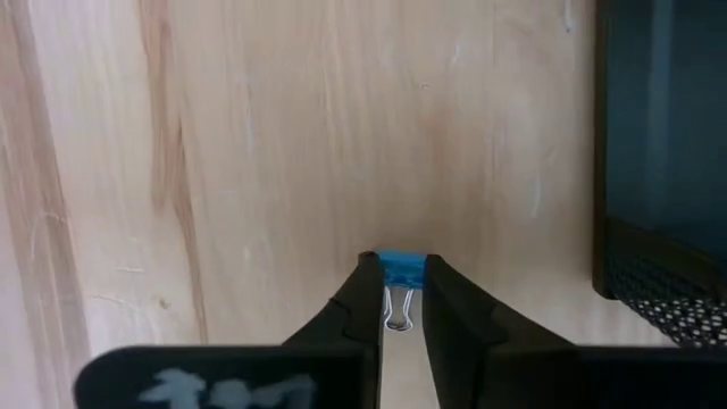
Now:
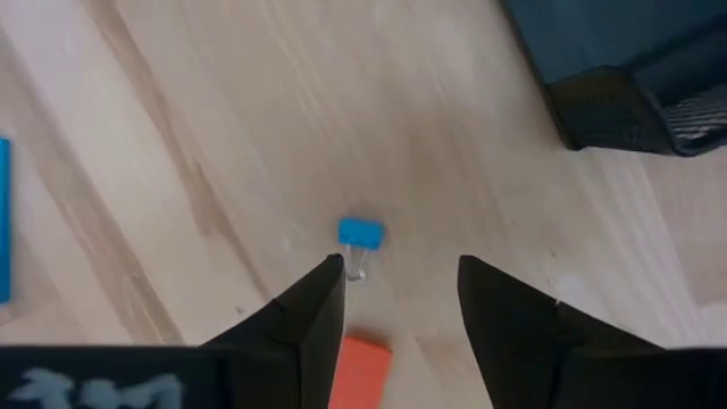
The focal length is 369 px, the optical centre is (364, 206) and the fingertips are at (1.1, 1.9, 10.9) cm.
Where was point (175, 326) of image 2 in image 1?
[79, 289]
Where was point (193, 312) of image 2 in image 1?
[106, 281]
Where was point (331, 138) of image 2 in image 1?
[346, 157]
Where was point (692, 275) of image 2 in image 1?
out of view
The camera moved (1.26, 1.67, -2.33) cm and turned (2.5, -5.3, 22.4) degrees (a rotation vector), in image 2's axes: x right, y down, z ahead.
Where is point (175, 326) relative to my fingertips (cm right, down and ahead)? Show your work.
In image 1: (79, 289)
Lens distortion: small
Without the rotation = (79, 289) rotated by (-2.5, 5.3, -22.4) degrees = (178, 392)
Parallax in y = 392 − 326 = 66 px
Pixels from centre = 392 − 206 = 186 px
Depth = (focal length × move down − pixels from centre × move ahead) / parallax = (369 × 1.67 − 186 × (-2.33)) / 66 = (616.23 − (-433.38)) / 66 = 1049.61 / 66 = 15.9 cm
Right of the camera ≈ -8.3 cm
Down from the camera ≈ 5.2 cm
Offset = (right, down, depth) − fingertips = (-8.3, 5.2, 15.9) − (1.1, 1.9, 10.9) = (-9.4, 3.3, 5.0) cm
If I closed now, would that point be between the fingertips? no
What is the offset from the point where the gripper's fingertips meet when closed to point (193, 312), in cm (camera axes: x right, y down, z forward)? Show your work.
In image 1: (106, 281)
Lens distortion: small
Without the rotation = (106, 281) rotated by (-2.5, 5.3, -22.4) degrees = (198, 376)
Parallax in y = 376 − 312 = 64 px
Pixels from centre = 376 − 206 = 170 px
Depth = (focal length × move down − pixels from centre × move ahead) / parallax = (369 × 1.67 − 170 × (-2.33)) / 64 = (616.23 − (-396.1)) / 64 = 1012.33 / 64 = 15.8 cm
Right of the camera = (x − centre x) × depth / focal length = (193 − 364) × 15.8 / 369 = -7.3 cm
Down from the camera = (y − centre y) × depth / focal length = (312 − 206) × 15.8 / 369 = 4.5 cm
Offset = (right, down, depth) − fingertips = (-7.3, 4.5, 15.8) − (1.1, 1.9, 10.9) = (-8.4, 2.6, 4.9) cm
If I closed now, would that point be between the fingertips? no
